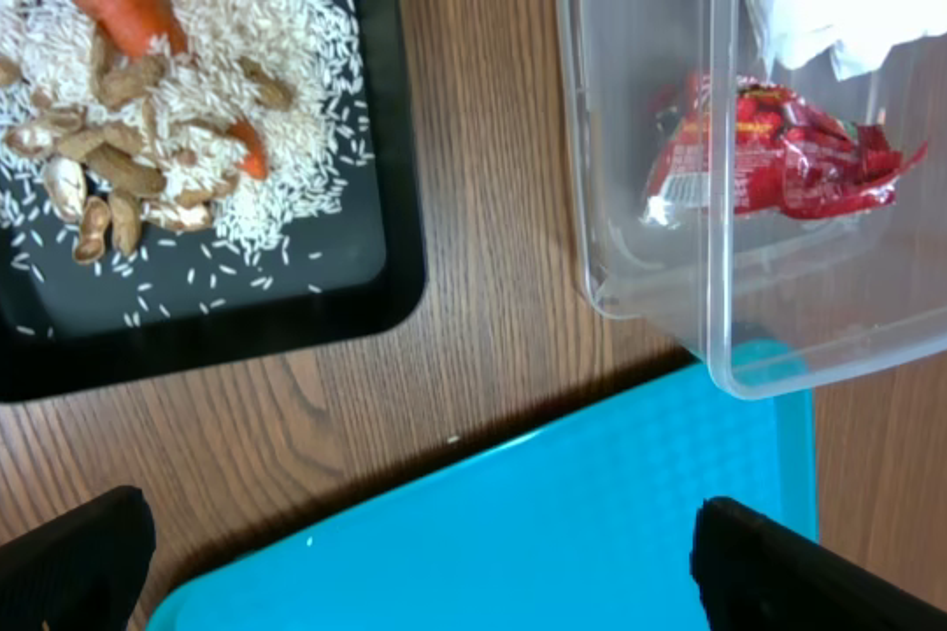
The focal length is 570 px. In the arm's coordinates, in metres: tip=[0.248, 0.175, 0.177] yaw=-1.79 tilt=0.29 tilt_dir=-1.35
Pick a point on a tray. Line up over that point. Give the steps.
Tray: pixel (23, 339)
Going straight down, the gripper lands at: (321, 263)
Gap right in the picture ≈ -0.129 m
Gap up in the picture ≈ -0.028 m
Picture right, in the arm's axes = (cos(yaw), sin(yaw)) = (cos(-1.79), sin(-1.79)) = (-0.217, -0.976)
Picture up, in the arm's axes = (-sin(yaw), cos(yaw)) = (0.976, -0.217)
Move = gap right * picture right + gap up * picture up = -0.129 * (-0.217, -0.976) + (-0.028) * (0.976, -0.217) = (0.001, 0.132) m
Goal = tip + move = (0.248, 0.175) + (0.001, 0.132) = (0.249, 0.307) m
Distance to move = sqrt(0.001^2 + 0.132^2) = 0.132 m
Lined up already (within 0.02 m)? 0.132 >= 0.02, so no
